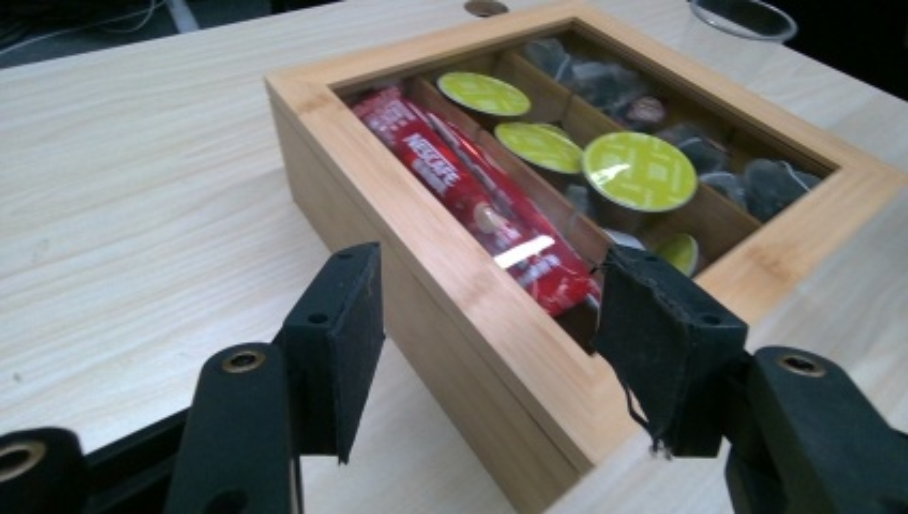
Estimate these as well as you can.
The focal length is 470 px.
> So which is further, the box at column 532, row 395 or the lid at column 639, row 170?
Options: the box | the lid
the lid
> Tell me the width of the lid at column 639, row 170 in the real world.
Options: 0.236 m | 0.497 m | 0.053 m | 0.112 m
0.053 m
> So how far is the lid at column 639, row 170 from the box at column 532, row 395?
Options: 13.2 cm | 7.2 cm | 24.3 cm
13.2 cm
